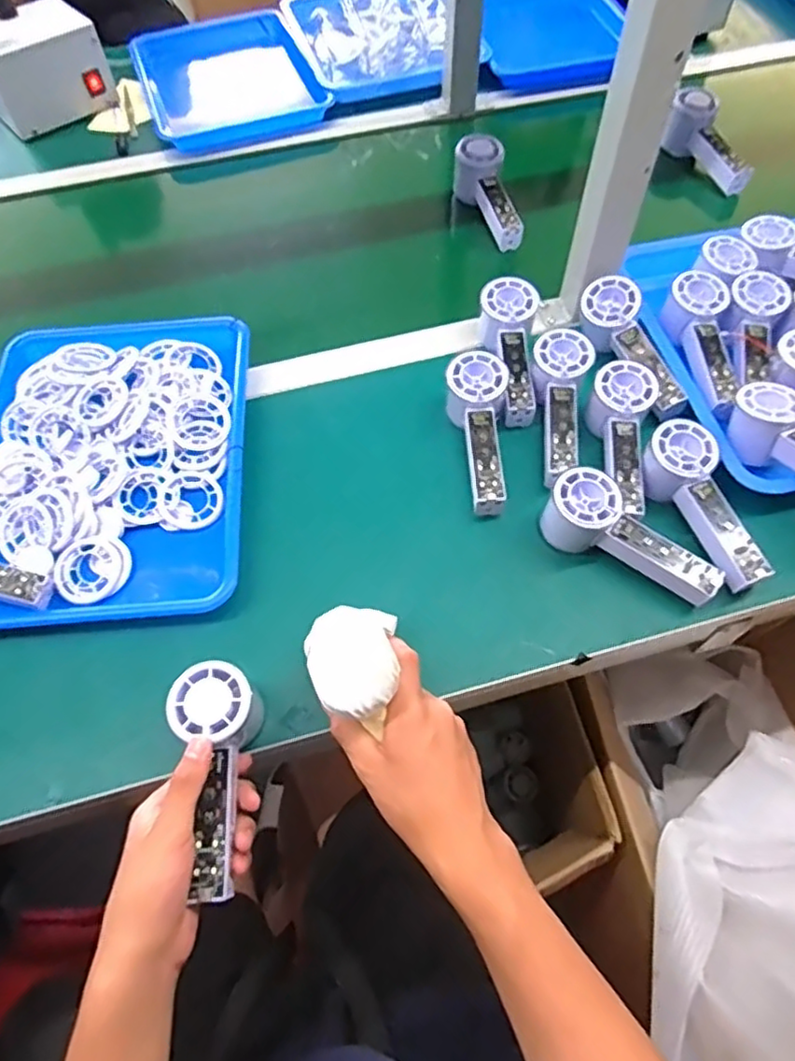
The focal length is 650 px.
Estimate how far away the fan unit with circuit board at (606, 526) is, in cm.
54.8
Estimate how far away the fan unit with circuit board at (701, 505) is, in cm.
56.2
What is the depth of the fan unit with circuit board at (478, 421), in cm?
60.9
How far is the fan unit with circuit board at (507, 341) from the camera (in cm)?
64.7
